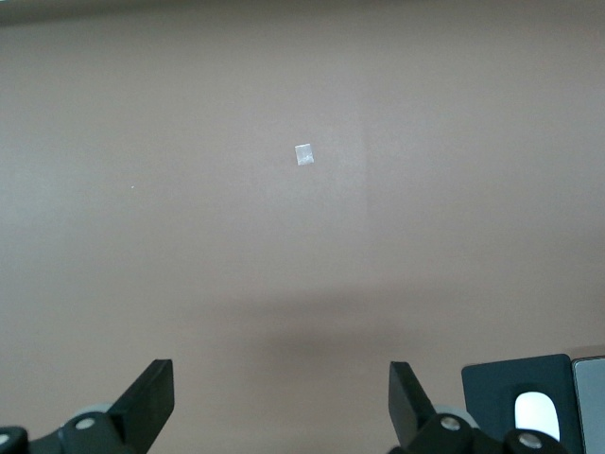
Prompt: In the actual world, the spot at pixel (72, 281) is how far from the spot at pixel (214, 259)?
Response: About 24.2 centimetres.

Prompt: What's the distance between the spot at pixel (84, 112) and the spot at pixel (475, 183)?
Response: They're about 62.2 centimetres apart.

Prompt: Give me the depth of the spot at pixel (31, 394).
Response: Depth: 60.9 centimetres.

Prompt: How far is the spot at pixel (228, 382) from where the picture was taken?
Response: Roughly 58.5 centimetres.

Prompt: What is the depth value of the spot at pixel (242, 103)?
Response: Approximately 56.4 centimetres.

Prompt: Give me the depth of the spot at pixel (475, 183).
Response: About 54.7 centimetres.

